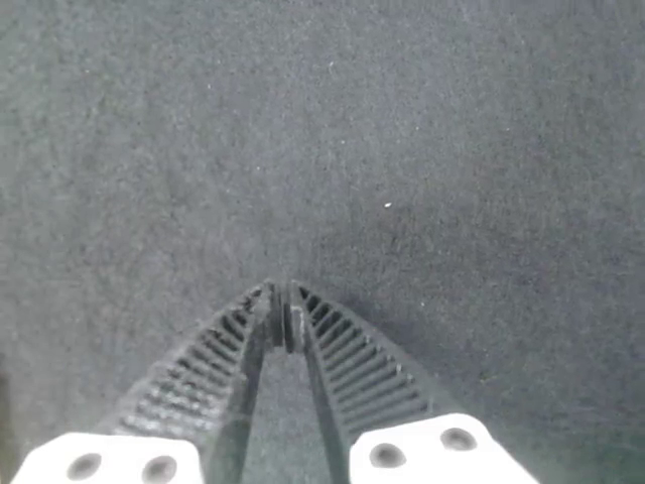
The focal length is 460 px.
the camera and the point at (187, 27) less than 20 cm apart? Yep.
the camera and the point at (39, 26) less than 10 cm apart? Nope.
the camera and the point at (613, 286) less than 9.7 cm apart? Nope.
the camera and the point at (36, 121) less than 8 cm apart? Nope.
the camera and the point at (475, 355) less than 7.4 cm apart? Nope.
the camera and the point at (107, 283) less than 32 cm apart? Yep.
